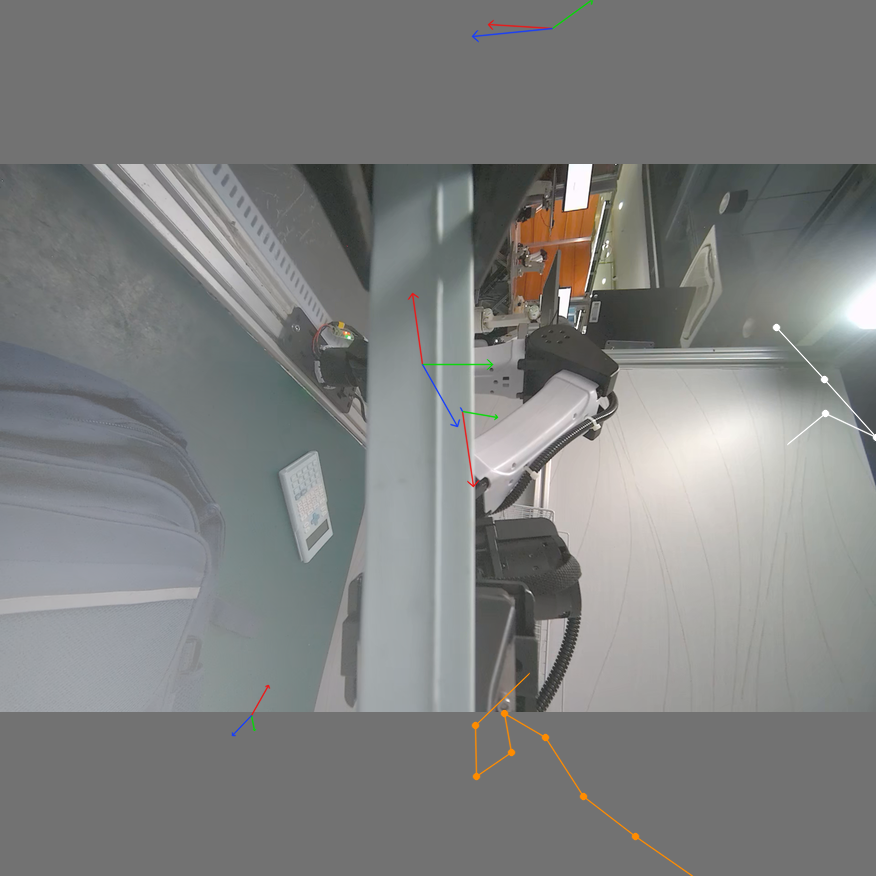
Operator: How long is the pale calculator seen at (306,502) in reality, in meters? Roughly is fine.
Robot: 0.17m.
